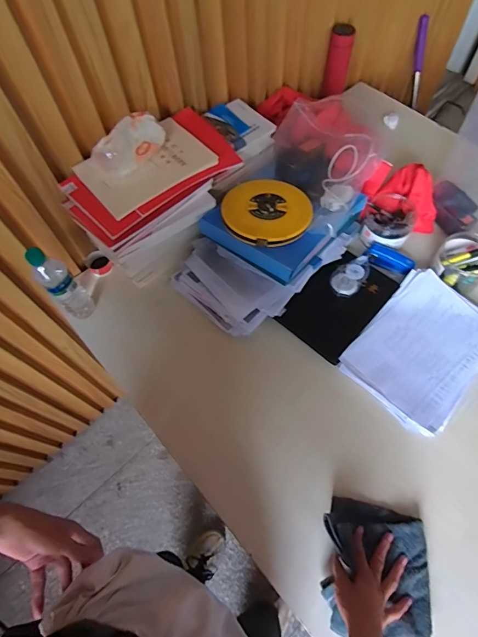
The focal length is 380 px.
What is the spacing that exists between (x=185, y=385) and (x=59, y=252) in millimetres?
410

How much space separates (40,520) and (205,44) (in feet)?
2.975

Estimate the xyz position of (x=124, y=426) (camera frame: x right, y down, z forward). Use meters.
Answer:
(-0.467, 0.440, 1.537)

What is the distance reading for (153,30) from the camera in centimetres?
69.6

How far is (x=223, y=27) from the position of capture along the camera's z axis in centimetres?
79.8

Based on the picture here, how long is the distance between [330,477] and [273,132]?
0.756 meters

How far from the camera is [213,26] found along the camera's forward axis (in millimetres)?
779

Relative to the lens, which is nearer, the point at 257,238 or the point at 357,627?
the point at 357,627

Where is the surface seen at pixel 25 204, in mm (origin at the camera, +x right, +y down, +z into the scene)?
(-420, -225, 744)

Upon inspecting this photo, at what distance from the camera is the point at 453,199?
2.990 feet

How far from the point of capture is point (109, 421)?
153.8 centimetres

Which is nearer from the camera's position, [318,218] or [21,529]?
[21,529]

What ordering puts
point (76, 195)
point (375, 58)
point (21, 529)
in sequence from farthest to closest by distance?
point (375, 58)
point (76, 195)
point (21, 529)

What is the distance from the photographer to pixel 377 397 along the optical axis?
0.762 metres

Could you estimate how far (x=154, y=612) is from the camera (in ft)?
1.550

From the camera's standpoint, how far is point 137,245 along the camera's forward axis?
756 mm

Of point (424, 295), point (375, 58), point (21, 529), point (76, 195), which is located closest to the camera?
point (21, 529)

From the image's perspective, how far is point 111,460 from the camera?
148.6 cm

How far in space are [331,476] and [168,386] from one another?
37.6cm

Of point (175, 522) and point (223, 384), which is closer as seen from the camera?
point (223, 384)

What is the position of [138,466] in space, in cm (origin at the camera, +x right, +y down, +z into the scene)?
(-39.0, 57.9, 147.5)

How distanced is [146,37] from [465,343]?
2.882ft

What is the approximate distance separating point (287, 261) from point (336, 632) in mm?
623
